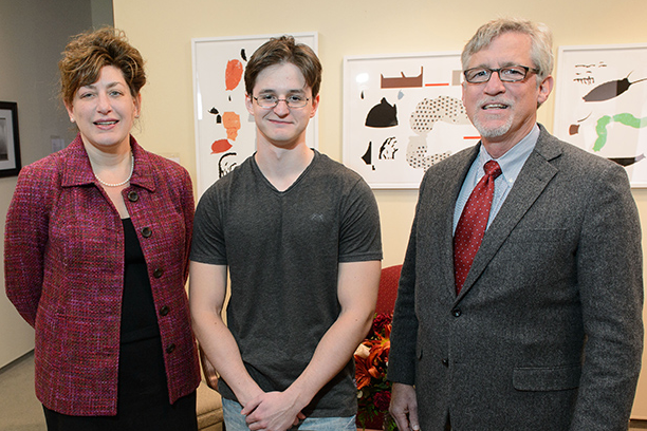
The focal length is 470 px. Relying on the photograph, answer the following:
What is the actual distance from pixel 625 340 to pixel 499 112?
615mm

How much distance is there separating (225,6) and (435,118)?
1.45 m

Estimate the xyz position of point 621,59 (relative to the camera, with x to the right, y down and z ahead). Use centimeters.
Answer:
(164, -86, 259)

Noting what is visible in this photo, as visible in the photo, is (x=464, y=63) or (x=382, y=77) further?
(x=382, y=77)

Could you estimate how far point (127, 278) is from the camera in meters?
1.52

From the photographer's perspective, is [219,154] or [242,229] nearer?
[242,229]

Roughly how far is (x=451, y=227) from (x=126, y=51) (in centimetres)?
120

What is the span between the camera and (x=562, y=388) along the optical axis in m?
1.16

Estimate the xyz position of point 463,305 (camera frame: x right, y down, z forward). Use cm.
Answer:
(36, 23, 120)

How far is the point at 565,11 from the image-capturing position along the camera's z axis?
261 cm

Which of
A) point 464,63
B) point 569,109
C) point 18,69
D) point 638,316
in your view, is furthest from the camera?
point 18,69

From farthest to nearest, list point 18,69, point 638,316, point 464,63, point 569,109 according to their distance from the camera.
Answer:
point 18,69 → point 569,109 → point 464,63 → point 638,316

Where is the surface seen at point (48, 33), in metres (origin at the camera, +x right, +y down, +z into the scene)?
(-2.32, -1.54, 3.94)

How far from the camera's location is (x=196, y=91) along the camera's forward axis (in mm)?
2940

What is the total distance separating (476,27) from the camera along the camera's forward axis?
2693mm

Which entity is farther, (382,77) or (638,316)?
(382,77)

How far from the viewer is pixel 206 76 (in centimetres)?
292

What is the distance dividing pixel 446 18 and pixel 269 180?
185 cm

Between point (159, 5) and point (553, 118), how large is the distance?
248 centimetres

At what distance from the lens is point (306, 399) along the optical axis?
1335 millimetres

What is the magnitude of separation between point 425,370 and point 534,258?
47cm

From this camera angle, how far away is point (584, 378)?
1118mm

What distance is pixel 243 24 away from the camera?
2.86 meters
